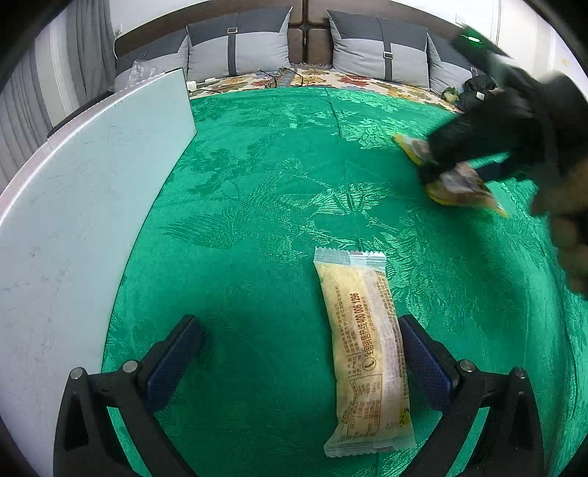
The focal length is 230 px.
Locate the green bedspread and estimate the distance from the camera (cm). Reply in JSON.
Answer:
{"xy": [239, 220], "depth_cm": 15.4}

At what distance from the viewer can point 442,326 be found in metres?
0.106

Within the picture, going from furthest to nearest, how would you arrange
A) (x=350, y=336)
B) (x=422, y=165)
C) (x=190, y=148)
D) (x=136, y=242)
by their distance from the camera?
(x=190, y=148) > (x=422, y=165) > (x=136, y=242) > (x=350, y=336)

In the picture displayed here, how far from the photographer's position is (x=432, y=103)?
2.168 feet

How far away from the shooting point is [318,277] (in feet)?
0.419

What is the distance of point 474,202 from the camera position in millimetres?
149

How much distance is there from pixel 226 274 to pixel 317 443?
10.4 cm

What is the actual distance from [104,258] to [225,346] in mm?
98

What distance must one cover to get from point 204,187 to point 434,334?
0.201 meters

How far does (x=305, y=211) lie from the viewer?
159 millimetres

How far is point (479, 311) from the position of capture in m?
0.109

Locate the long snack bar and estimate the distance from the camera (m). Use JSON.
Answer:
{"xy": [362, 352], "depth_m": 0.091}

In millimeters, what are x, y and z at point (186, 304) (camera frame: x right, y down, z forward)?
(-63, 30, 117)

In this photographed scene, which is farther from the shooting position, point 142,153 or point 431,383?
point 142,153

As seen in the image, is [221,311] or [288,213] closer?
[221,311]

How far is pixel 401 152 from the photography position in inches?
8.54

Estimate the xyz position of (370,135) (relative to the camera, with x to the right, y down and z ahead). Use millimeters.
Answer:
(89, -141, 238)

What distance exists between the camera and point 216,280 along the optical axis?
0.415 feet

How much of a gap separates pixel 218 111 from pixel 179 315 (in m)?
0.334
